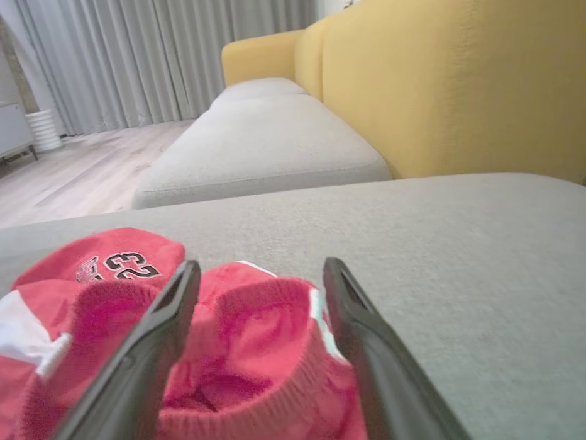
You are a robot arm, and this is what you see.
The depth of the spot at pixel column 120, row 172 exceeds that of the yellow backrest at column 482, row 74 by 1.4 meters.
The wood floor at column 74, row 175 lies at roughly 2.0 meters from the camera.
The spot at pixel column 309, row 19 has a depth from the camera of 3.3 meters.
